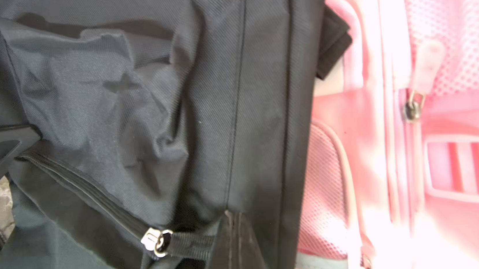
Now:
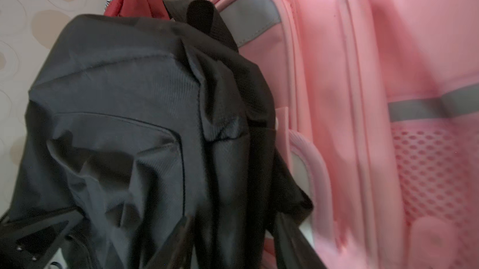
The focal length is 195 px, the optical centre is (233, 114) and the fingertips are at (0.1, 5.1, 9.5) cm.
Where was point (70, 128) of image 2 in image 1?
[36, 8]
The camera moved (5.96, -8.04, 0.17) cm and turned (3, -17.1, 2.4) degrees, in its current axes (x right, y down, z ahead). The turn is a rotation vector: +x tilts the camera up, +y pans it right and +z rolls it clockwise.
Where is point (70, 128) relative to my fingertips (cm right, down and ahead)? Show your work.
Same point in image 1: (36, 8)
Lens distortion: small
Without the rotation = (36, 8) rotated by (-3, 17.1, -2.4) degrees = (128, 46)
Disparity in y = 46 - 128 = -82 px
Pixels from centre = 46 - 114 = -68 px
Depth = (focal length * move down - pixels from centre * move ahead) / disparity = (195 * (-8.04) - (-68) * 0.17) / (-82) = (-1567.8 - (-11.56)) / (-82) = -1556.24 / (-82) = 19.0 cm
Right of the camera = (x - centre x) * depth / focal length = (70 - 233) * 19.0 / 195 = -15.9 cm
Down from the camera = (y - centre y) * depth / focal length = (128 - 114) * 19.0 / 195 = 1.4 cm
Offset = (right, down, depth) - fingertips = (-15.9, 1.4, 19.0) - (0.1, 5.1, 9.5) = (-16.0, -3.7, 9.5) cm
Between the fingers? no
